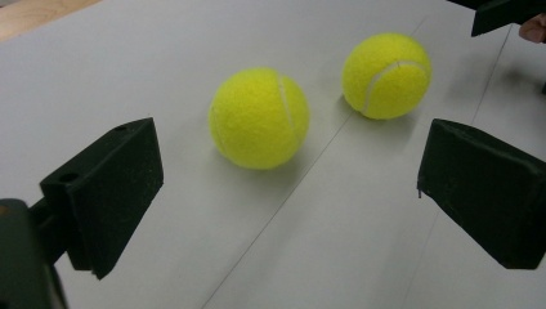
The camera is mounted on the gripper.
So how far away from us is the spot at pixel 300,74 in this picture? Around 27.0 cm.
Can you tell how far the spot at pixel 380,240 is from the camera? Around 18.2 cm.
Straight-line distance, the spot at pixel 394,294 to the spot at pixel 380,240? Around 3.2 cm.
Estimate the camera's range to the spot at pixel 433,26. Around 34.6 cm.
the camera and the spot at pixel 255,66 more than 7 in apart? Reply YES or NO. YES.
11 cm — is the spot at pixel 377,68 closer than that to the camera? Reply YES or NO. NO.
